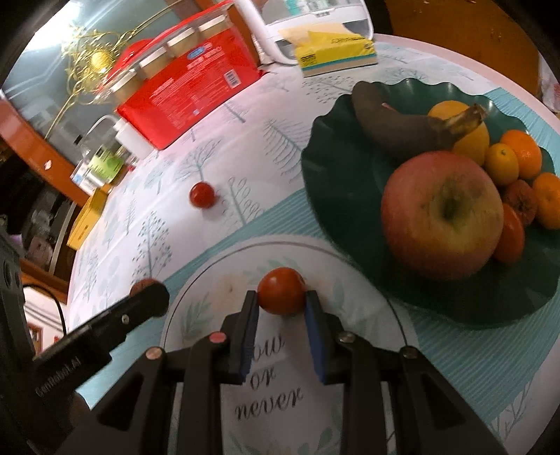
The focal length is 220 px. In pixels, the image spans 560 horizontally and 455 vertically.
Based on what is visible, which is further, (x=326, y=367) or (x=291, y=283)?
(x=291, y=283)

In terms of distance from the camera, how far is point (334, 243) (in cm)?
11.4

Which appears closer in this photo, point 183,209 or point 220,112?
point 183,209

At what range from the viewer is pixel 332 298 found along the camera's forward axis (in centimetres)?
12.5

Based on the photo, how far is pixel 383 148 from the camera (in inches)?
4.92

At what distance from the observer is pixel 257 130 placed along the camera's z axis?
0.825 ft

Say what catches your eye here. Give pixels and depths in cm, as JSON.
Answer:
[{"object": "green fruit plate", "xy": [336, 196], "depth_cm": 13.4}, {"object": "apple", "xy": [443, 219], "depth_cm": 6.6}, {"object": "dark banana", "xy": [396, 123], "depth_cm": 10.5}, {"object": "round placemat", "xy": [364, 315], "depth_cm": 11.3}]

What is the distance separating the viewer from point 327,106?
0.221 meters

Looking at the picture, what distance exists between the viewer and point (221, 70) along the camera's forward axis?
31.1cm

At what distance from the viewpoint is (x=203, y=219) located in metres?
0.208

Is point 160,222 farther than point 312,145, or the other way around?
point 160,222

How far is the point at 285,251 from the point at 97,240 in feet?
1.534

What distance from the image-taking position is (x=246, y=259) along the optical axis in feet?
0.538

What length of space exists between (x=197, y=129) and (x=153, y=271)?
29.0 centimetres

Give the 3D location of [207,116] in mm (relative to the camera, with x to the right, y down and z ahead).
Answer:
(-153, -260, 370)

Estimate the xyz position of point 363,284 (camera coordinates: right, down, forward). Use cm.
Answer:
(5.0, 2.6, 12.2)

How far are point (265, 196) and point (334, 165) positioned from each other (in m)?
0.068

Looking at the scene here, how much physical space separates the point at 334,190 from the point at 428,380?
121 millimetres
